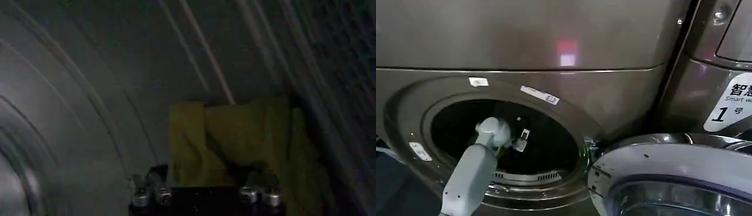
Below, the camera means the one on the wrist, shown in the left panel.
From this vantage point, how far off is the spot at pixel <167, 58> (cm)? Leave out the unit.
15.1
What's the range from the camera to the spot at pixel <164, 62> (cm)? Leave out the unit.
15.3
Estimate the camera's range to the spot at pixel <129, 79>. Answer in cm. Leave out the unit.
16.5
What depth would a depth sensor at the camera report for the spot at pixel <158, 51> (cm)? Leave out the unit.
15.1
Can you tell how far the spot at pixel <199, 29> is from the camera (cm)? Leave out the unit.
13.9
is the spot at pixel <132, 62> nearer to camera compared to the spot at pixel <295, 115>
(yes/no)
no
